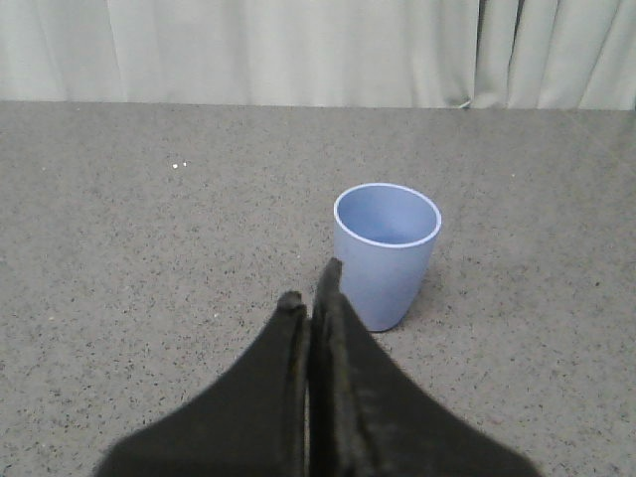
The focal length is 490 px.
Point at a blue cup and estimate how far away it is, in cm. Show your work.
Position in the image: (388, 228)
Opposite edges: (387, 184), (387, 328)
Size in pixels = 328 − 184 = 144 px
Actual size ≈ 11.6 cm
Depth = focal length × actual size / size in pixels = 490 × 11.6 / 144 = 39.5 cm
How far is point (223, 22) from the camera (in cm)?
67.0
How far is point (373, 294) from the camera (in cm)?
36.3
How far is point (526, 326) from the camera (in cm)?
41.3
